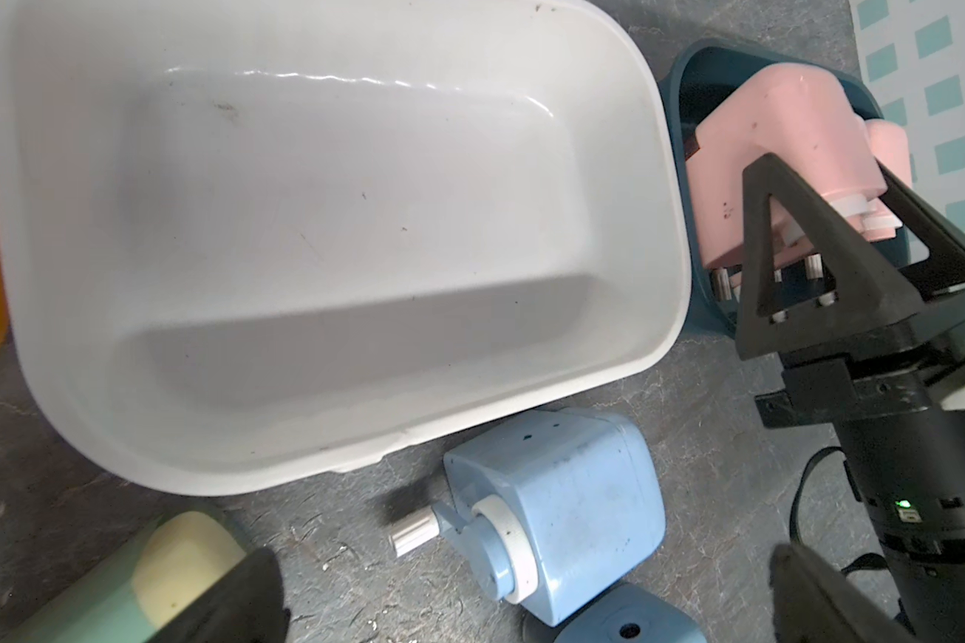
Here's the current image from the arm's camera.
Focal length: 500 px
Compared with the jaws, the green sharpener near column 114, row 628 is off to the left.
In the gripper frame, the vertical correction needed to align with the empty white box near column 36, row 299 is 3 centimeters up.
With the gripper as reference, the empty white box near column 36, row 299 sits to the left.
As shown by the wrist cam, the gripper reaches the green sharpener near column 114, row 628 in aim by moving down.
